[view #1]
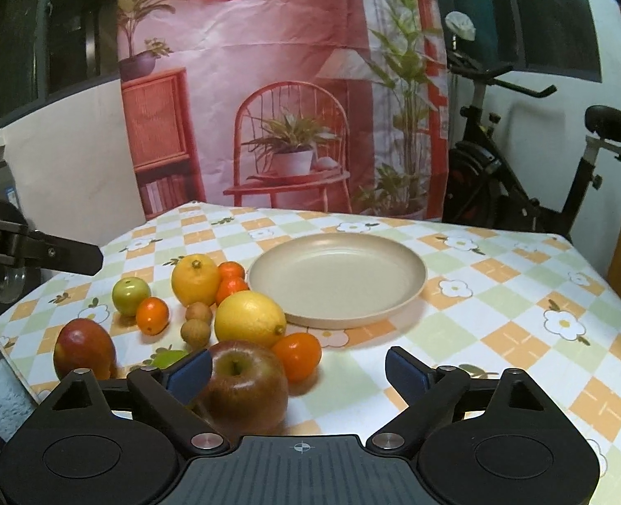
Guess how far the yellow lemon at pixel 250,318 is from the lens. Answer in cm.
22.8 centimeters.
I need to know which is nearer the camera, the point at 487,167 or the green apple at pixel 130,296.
The green apple at pixel 130,296.
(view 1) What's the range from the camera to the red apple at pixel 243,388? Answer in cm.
16.0 centimeters.
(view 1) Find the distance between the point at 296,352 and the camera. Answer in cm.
21.4 centimeters.
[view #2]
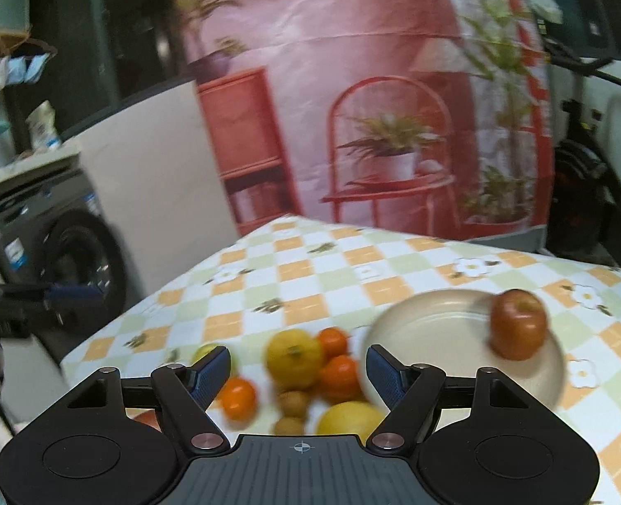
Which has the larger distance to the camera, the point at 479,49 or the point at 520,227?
The point at 520,227.
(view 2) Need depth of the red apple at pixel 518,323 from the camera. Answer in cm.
22.0 centimeters.
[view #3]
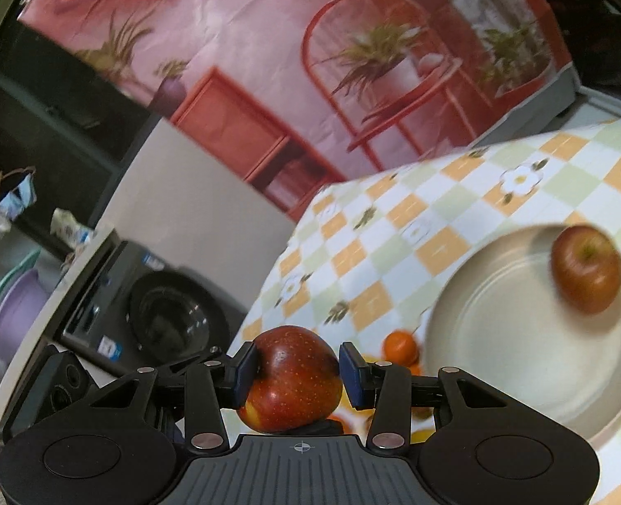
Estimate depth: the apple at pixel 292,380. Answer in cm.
12.0 centimeters.
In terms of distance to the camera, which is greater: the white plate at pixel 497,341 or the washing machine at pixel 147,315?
The washing machine.
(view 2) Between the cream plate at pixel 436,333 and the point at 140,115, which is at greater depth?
The point at 140,115.
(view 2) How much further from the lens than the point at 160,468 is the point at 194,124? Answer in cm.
106.7 centimeters.
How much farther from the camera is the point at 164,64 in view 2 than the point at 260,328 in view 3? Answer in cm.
57.7 centimeters.
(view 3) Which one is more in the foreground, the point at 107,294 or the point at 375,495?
The point at 375,495.
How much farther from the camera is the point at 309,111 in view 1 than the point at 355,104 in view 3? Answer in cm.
20.8 centimeters.
